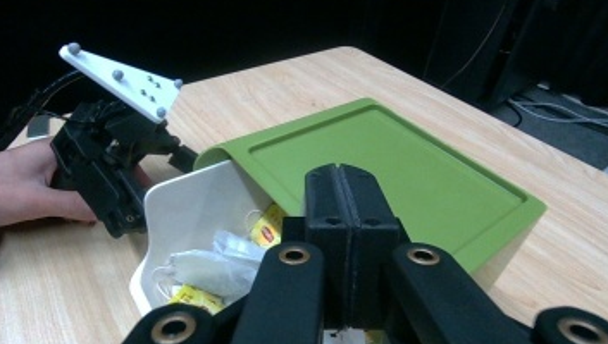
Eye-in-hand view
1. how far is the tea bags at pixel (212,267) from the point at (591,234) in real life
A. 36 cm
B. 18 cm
A
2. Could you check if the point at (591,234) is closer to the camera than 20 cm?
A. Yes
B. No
B
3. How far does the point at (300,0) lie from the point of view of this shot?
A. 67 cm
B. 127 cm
B
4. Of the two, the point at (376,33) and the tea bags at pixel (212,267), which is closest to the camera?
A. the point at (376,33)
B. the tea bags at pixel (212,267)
B
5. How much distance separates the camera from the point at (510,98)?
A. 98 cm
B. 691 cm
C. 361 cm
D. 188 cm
D
